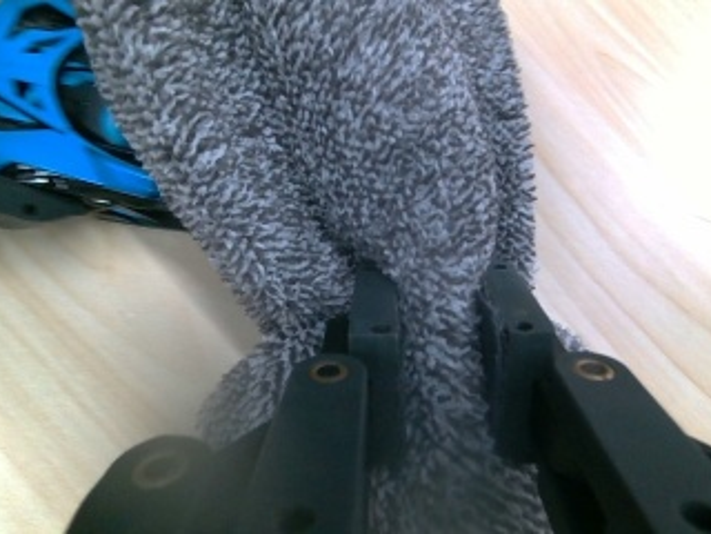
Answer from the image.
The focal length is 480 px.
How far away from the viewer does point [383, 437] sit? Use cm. 7.6 cm.
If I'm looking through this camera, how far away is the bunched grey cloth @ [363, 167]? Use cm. 9.6 cm, roughly.
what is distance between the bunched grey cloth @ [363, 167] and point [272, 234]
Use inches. It comes to 0.9 in.
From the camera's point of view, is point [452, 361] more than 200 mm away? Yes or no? No
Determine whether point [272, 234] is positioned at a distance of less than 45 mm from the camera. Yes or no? No
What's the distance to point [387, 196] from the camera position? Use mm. Close to 96 mm.
